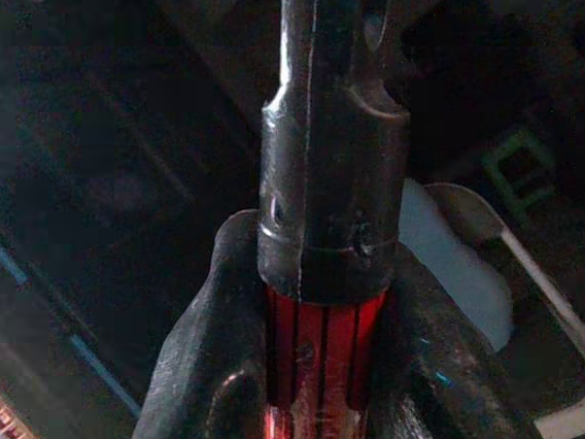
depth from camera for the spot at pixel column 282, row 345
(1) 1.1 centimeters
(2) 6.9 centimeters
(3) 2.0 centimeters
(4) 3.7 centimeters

(2) 6.9 centimeters

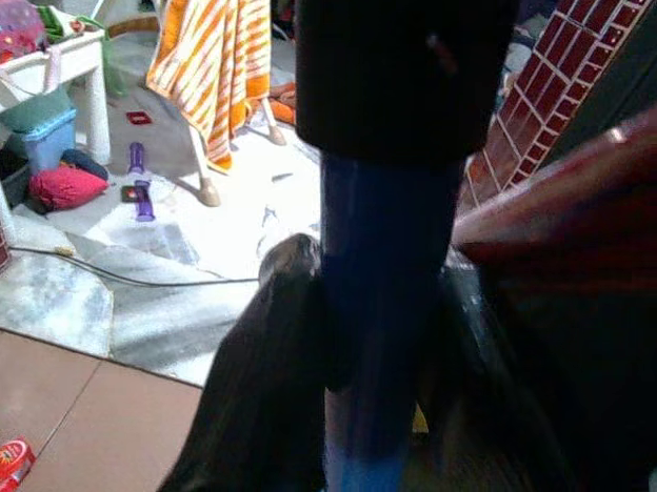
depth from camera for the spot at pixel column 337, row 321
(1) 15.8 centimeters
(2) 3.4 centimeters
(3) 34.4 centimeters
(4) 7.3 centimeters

(4) 7.3 centimeters

